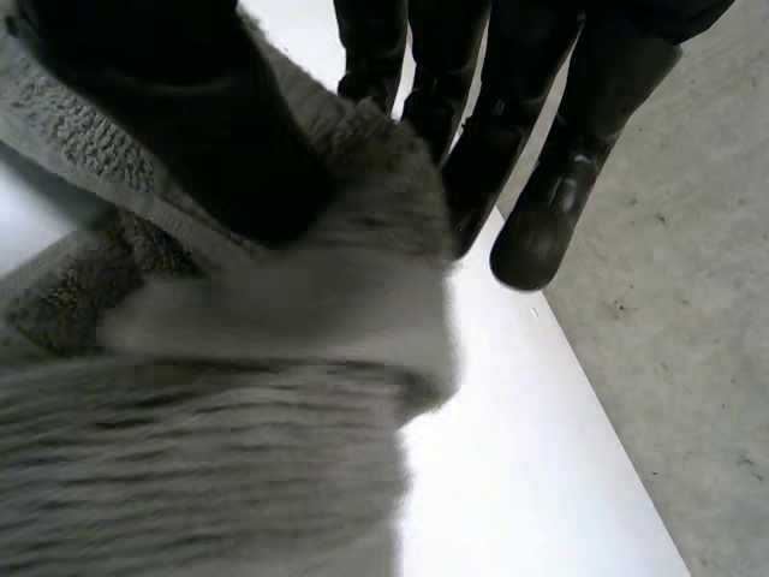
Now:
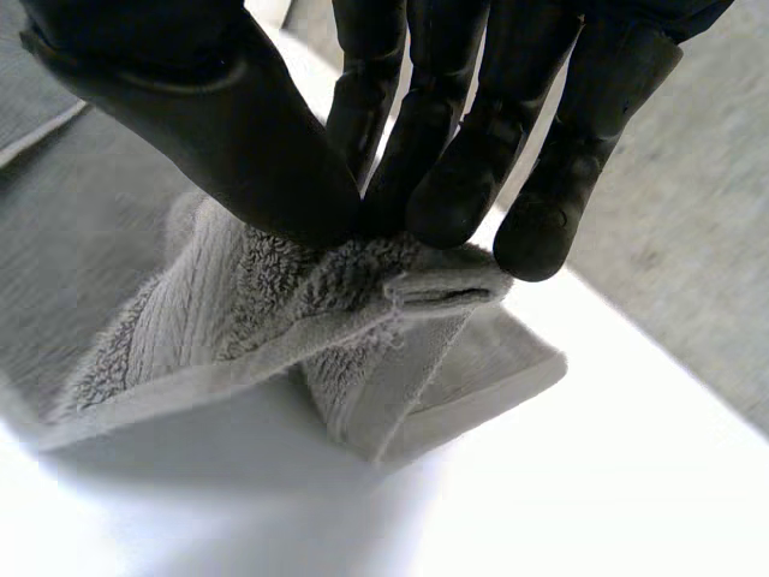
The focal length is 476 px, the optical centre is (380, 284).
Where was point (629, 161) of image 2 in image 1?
[636, 215]
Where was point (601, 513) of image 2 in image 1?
[502, 504]
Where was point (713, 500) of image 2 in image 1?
[594, 534]
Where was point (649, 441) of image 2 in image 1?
[561, 463]
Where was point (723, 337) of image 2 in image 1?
[653, 403]
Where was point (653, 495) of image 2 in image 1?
[549, 508]
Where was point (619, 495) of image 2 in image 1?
[522, 496]
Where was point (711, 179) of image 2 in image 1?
[702, 259]
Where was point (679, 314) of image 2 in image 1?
[623, 369]
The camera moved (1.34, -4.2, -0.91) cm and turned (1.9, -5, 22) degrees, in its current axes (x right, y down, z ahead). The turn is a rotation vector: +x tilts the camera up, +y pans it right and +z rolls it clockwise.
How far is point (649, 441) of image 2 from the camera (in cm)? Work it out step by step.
In image 1: (561, 463)
Lens distortion: small
Without the rotation = (561, 463) rotated by (-1.9, 5, -22) degrees = (673, 395)
Disparity in y = 395 - 441 = -46 px
Pixels from centre = 395 - 284 = 111 px
Depth = (focal length * move down - pixels from centre * move ahead) / disparity = (476 * (-4.2) - 111 * (-0.91)) / (-46) = (-1999.2 - (-101.01)) / (-46) = -1898.19 / (-46) = 41.3 cm
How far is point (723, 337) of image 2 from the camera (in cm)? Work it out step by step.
In image 1: (653, 403)
Lens distortion: small
Without the rotation = (653, 403) rotated by (-1.9, 5, -22) degrees = (742, 300)
Disparity in y = 300 - 337 = -37 px
Pixels from centre = 300 - 284 = 16 px
Depth = (focal length * move down - pixels from centre * move ahead) / disparity = (476 * (-4.2) - 16 * (-0.91)) / (-37) = (-1999.2 - (-14.56)) / (-37) = -1984.64 / (-37) = 53.6 cm
